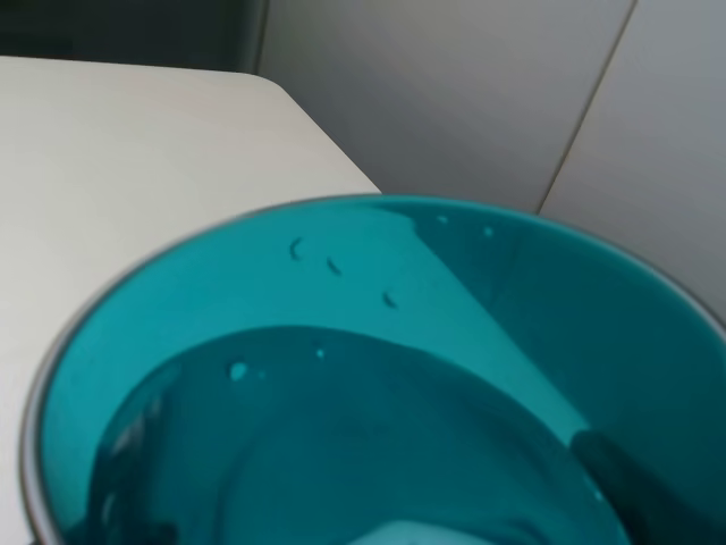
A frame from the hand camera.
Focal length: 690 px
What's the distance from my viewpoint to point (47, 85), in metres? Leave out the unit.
0.460
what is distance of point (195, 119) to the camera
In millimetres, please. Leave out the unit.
475
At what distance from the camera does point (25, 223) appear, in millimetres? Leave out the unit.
348
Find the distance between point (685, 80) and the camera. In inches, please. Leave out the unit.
15.6
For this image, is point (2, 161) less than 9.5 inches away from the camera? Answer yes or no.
no
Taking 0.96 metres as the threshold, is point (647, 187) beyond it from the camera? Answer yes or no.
no
